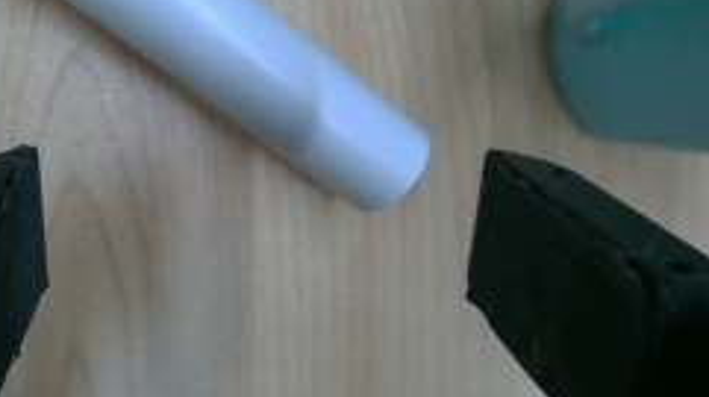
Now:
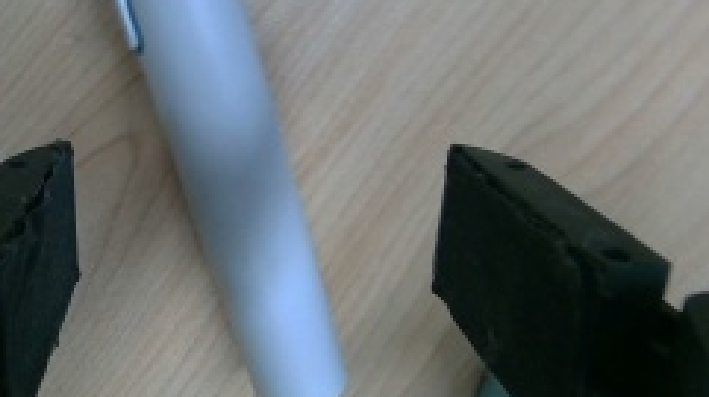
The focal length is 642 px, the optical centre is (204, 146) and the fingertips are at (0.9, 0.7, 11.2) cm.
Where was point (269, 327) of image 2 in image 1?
[335, 143]
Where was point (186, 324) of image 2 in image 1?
[257, 201]
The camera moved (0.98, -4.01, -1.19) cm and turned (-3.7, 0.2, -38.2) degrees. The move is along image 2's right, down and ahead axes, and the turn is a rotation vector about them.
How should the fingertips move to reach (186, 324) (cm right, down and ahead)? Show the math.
Same point in image 1: (257, 201)
Lens distortion: small
With the camera's turn undone = (257, 201) rotated by (3.7, -0.2, 38.2) degrees = (223, 183)
Disparity in y = 183 - 324 = -141 px
Pixels from centre = 183 - 146 = 37 px
Depth = (focal length × move down - pixels from centre × move ahead) / disparity = (642 × (-4.01) - 37 × (-1.19)) / (-141) = (-2574.42 - (-44.03)) / (-141) = -2530.39 / (-141) = 17.9 cm
Right of the camera = (x - centre x) × depth / focal length = (186 - 204) × 17.9 / 642 = -0.5 cm
Down from the camera = (y - centre y) × depth / focal length = (324 - 146) × 17.9 / 642 = 5.0 cm
Offset = (right, down, depth) - fingertips = (-0.5, 5.0, 17.9) - (0.9, 0.7, 11.2) = (-1.4, 4.3, 6.7) cm
Between the fingers? no
